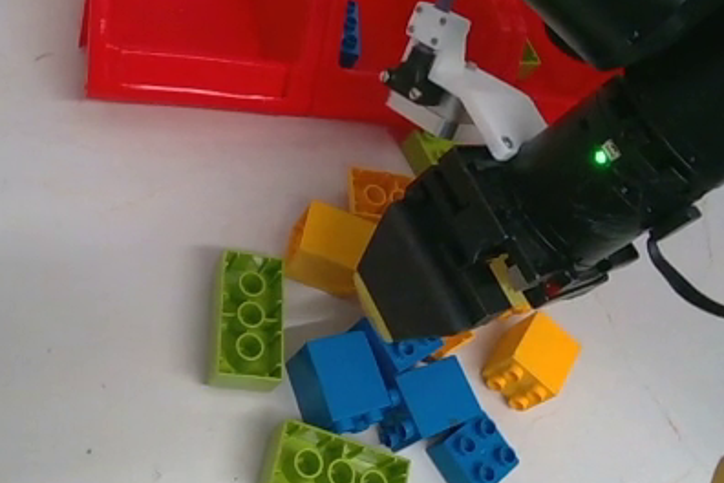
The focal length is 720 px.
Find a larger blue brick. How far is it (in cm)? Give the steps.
Pixel: (339, 385)
Edges: (324, 339), (355, 433)
Apparent span = √((355 - 324)² + (433 - 339)²) = 99 px
Physical span ≈ 4.5 cm
Depth = focal length × physical span / apparent span = 720 × 4.5 / 99 = 32.7 cm
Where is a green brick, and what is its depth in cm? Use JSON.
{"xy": [326, 474], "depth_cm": 31.5}
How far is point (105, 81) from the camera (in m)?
0.36
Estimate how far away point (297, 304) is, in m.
0.37
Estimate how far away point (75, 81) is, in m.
0.39
